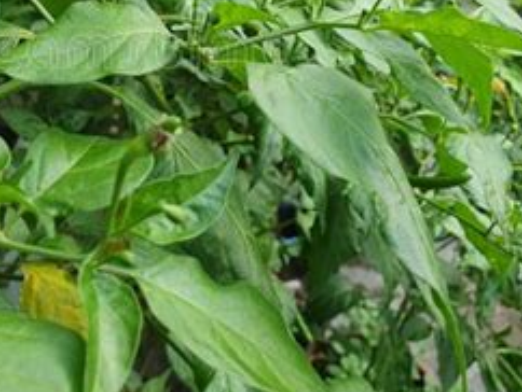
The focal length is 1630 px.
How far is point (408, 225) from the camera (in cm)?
40.7
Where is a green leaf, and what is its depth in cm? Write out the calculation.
Location: (354, 160)
Edges: (279, 65), (462, 373)
Size in the image = sqrt((462 - 279)**2 + (373 - 65)**2) = 358 px
Physical size ~ 8.9 cm
Depth = focal length * physical size / size in the image = 1630 * 8.9 / 358 = 40.5 cm
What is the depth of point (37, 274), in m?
0.437
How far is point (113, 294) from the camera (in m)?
0.376
